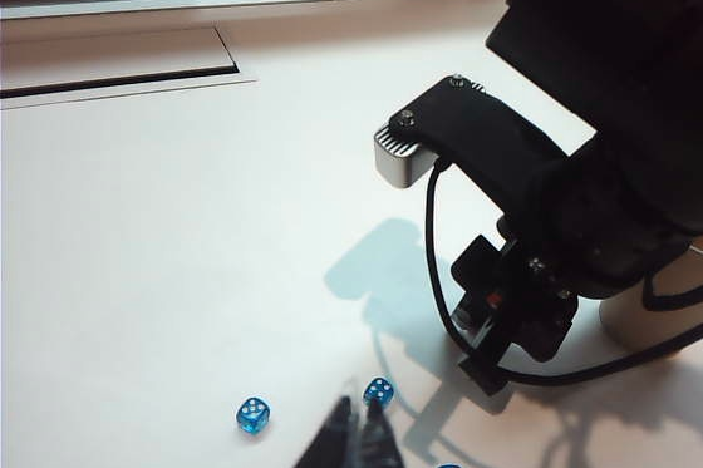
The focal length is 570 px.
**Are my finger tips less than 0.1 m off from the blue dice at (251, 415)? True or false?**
False

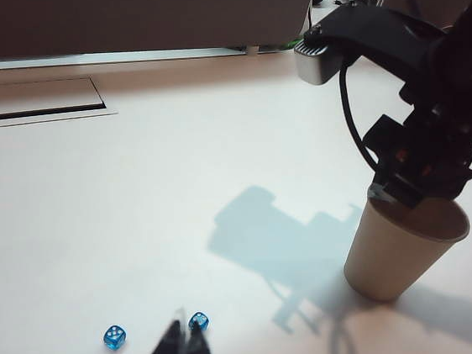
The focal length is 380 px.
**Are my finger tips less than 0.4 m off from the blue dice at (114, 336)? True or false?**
True

